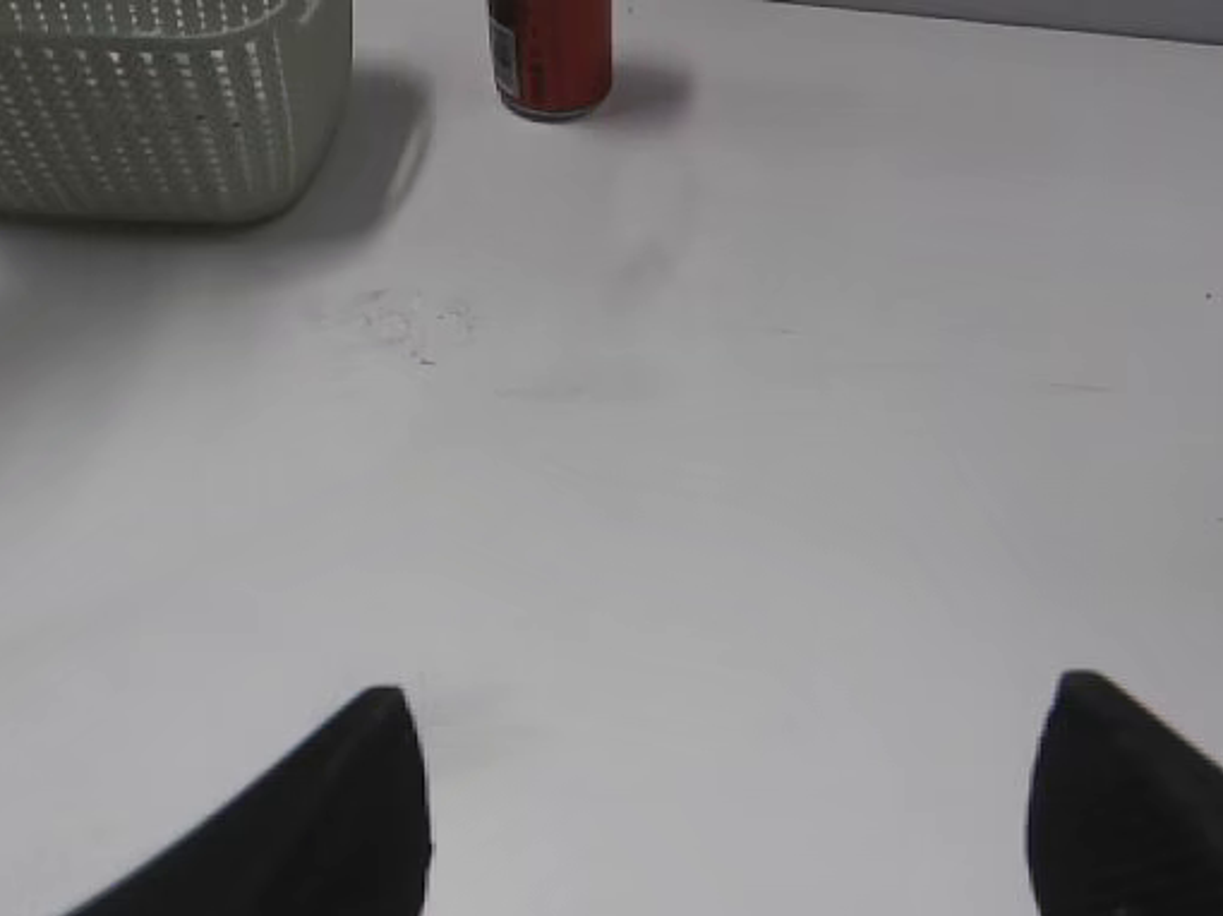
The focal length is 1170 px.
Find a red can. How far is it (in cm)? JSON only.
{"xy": [555, 53], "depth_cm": 51.9}
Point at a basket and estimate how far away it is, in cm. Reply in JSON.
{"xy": [123, 109], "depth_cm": 42.0}
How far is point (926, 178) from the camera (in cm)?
53.8
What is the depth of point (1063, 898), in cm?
11.4
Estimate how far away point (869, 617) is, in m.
0.38
